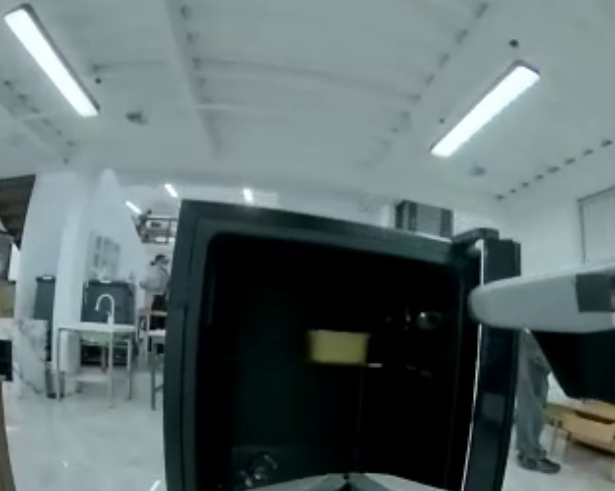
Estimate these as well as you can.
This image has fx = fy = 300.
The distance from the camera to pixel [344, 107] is 2.75 meters.
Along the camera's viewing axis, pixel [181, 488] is 0.25 meters out.
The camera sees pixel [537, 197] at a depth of 3.16 meters.
